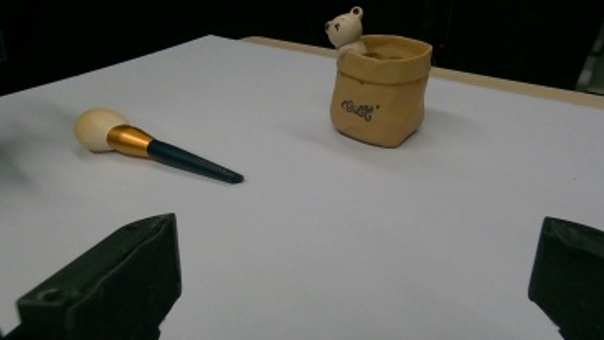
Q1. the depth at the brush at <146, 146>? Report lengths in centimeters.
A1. I'd say 31.6 cm.

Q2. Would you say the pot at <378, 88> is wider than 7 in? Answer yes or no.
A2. No.

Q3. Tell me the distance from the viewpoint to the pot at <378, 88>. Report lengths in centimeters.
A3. The depth is 28.6 cm.

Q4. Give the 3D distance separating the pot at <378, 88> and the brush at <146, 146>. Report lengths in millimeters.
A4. It comes to 207 mm.

